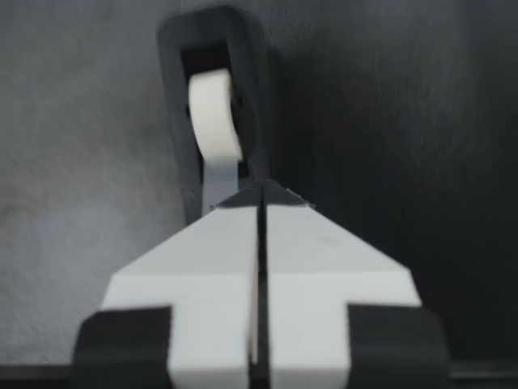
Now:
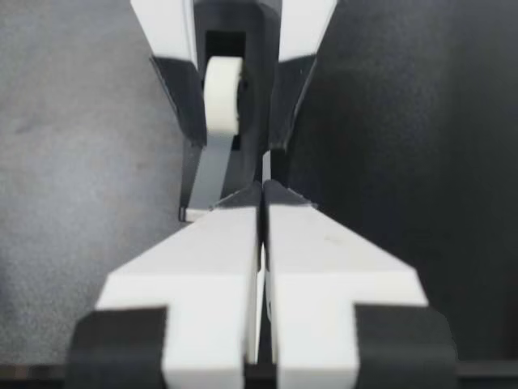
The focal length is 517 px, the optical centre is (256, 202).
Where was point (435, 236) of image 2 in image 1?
[506, 223]
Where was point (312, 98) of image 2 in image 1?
[311, 103]
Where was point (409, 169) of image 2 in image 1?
[448, 153]
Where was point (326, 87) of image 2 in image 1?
[323, 87]
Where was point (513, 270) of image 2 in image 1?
out of view
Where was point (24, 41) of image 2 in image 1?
out of view
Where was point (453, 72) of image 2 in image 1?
[465, 30]
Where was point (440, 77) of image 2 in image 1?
[452, 39]
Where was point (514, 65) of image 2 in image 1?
out of view
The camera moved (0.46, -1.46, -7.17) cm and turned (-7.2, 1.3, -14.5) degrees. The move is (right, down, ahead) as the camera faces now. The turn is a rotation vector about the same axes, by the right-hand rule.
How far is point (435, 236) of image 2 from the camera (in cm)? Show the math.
In image 1: (506, 223)
Lens distortion: small
Corrected for the turn = (506, 223) rotated by (7.2, -1.3, 14.5) degrees = (486, 218)
Shift in x = 486 - 435 = 51 px
Pixels from centre = 486 - 256 = 230 px
Depth = (focal length * move right - pixels from centre * move ahead) / shift = (517 * 0.46 - 230 * (-7.17)) / 51 = (237.82 - (-1649.1)) / 51 = 1886.92 / 51 = 37.0 cm
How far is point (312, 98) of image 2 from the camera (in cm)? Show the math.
In image 1: (311, 103)
Lens distortion: small
Corrected for the turn = (311, 103) rotated by (7.2, -1.3, 14.5) degrees = (333, 51)
Shift in y = 51 - 98 = -47 px
Pixels from centre = 51 - 202 = -151 px
Depth = (focal length * move down - pixels from centre * move ahead) / shift = (517 * (-1.46) - (-151) * (-7.17)) / (-47) = (-754.82 - 1082.67) / (-47) = -1837.49 / (-47) = 39.1 cm
